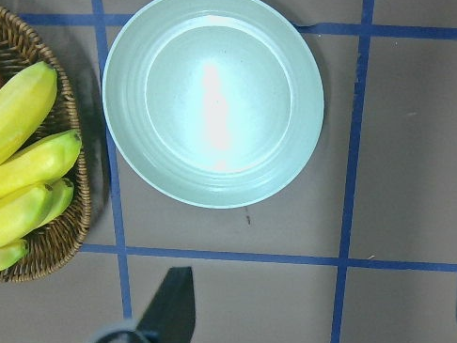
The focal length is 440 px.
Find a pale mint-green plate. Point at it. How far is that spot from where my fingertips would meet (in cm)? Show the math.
Where the fingertips would meet: at (325, 273), depth ≈ 15.9 cm
Pale mint-green plate: at (213, 92), depth ≈ 40.4 cm
Forward = object depth − fingertip depth = 40.4 − 15.9 = 24.5 cm
Right of the fingertips ≈ -8.5 cm
Down from the fingertips ≈ -10.7 cm
Distance = √(forward² + right² + down²) = √(24.5² + (-8.5)² + (-10.7)²) = 28.1 cm
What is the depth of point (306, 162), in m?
0.405
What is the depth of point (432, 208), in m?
0.444
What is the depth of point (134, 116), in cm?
40.6
